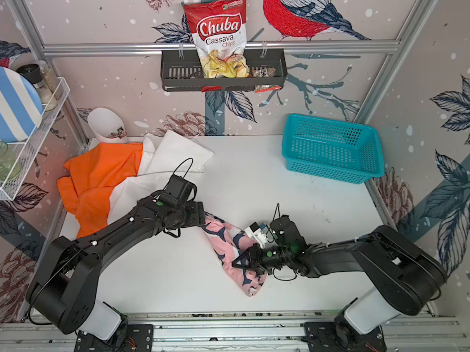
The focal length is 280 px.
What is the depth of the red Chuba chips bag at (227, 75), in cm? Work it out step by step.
Edge pixels: (205, 77), (249, 73)
Physical size: about 14.0 cm
Size in the image = sqrt((249 - 205)^2 + (77 - 73)^2) = 44 px
Depth = focal length * physical size / size in the image = 280 * 14.0 / 44 = 89.1 cm
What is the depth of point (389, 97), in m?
1.042
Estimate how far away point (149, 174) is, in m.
1.049
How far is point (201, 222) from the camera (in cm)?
79.9
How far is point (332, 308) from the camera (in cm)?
78.5
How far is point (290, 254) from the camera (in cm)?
74.3
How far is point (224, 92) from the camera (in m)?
1.142
